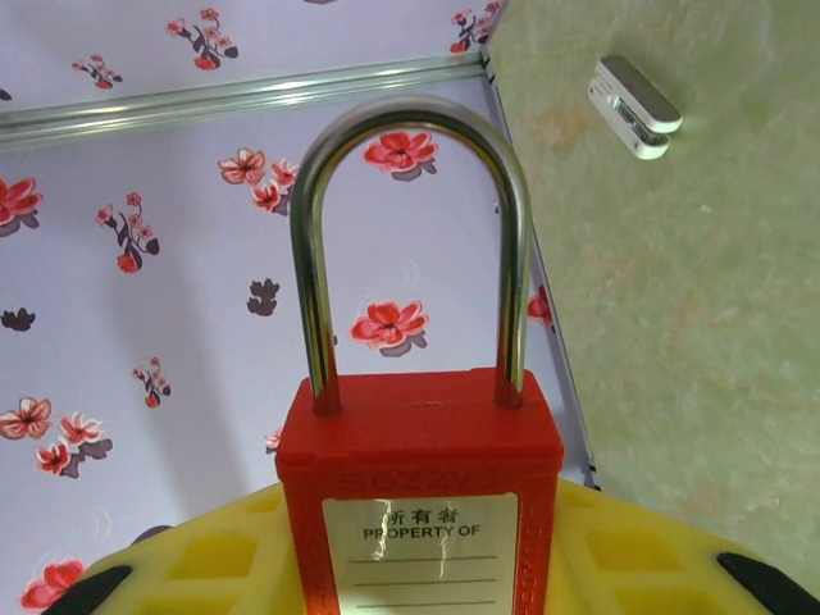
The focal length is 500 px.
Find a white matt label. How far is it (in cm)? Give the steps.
Location: (437, 556)
Opposite edges: (331, 554), (514, 554)
Span in the image = 514 - 331 = 183 px
Real span ≈ 2.5 cm
Depth = focal length · real span / span in the image = 500 · 2.5 / 183 = 6.8 cm
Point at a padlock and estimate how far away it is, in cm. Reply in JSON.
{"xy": [419, 477], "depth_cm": 6.1}
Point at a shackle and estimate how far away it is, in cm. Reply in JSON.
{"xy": [365, 121], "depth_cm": 5.6}
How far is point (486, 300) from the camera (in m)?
0.792
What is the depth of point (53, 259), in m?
0.696
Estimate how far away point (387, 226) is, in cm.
77.9
